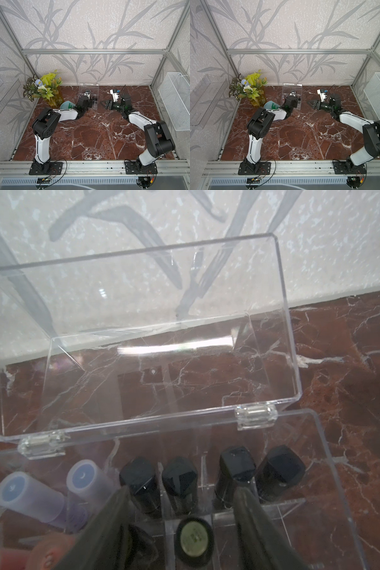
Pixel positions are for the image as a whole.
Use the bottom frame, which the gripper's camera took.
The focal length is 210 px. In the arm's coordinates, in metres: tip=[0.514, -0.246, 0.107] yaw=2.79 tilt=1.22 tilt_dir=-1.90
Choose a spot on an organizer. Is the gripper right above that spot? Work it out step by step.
Organizer: pixel (331, 486)
Spot straight below the gripper: (188, 538)
Error right in the image ≈ 0.122 m
Error up in the image ≈ 0.033 m
Image right, in the arm's axes = (cos(yaw), sin(yaw)) = (cos(2.79), sin(2.79)) = (-0.939, 0.344)
Image up, in the arm's axes = (-sin(yaw), cos(yaw)) = (-0.344, -0.939)
Move = error right * image right + error up * image up = 0.122 * (-0.939, 0.344) + 0.033 * (-0.344, -0.939) = (-0.126, 0.011) m
Target = tip + move = (0.514, -0.246) + (-0.126, 0.011) = (0.388, -0.235) m
Length of the move = sqrt((-0.126)^2 + 0.011^2) = 0.126 m
Lined up (within 0.02 m)? 0.126 >= 0.02, so no
